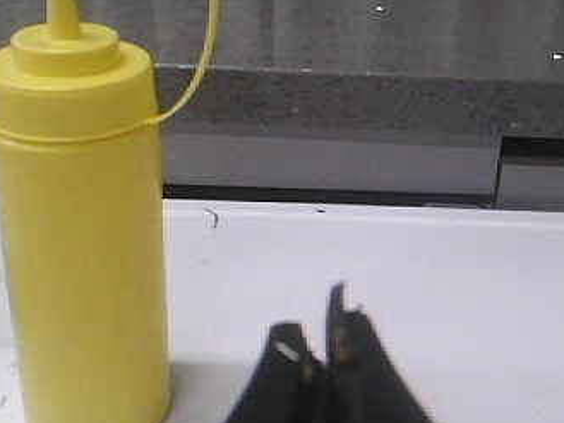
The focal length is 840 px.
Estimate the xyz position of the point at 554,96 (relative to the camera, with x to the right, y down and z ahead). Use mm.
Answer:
(168, -71, 512)

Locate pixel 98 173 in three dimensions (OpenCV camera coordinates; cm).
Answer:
(-6.5, -1.4, 30.3)

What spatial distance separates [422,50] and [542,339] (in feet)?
0.714

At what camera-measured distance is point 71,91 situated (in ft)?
0.941

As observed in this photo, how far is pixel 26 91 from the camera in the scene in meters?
0.287

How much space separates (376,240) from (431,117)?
0.085 meters

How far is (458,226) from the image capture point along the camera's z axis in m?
0.539

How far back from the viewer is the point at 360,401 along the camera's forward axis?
0.090m

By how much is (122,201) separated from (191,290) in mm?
168

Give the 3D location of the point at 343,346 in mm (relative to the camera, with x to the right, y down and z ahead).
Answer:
(7, 16, 103)

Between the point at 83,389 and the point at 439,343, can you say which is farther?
the point at 439,343

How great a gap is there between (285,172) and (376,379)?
47.4 centimetres

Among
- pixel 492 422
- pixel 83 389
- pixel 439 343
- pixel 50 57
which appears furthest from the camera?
pixel 439 343

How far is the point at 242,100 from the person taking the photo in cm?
53.0

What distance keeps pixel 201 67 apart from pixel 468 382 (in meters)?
0.203

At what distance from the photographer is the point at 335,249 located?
0.513 metres

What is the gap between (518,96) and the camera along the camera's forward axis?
0.514 metres

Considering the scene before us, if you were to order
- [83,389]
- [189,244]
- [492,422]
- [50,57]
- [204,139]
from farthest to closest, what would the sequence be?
[204,139], [189,244], [492,422], [83,389], [50,57]

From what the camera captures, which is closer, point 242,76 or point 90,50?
point 90,50

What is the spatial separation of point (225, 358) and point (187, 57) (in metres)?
0.208

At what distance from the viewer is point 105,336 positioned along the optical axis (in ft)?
1.098

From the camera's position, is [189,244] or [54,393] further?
[189,244]

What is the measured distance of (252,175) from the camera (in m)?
0.570
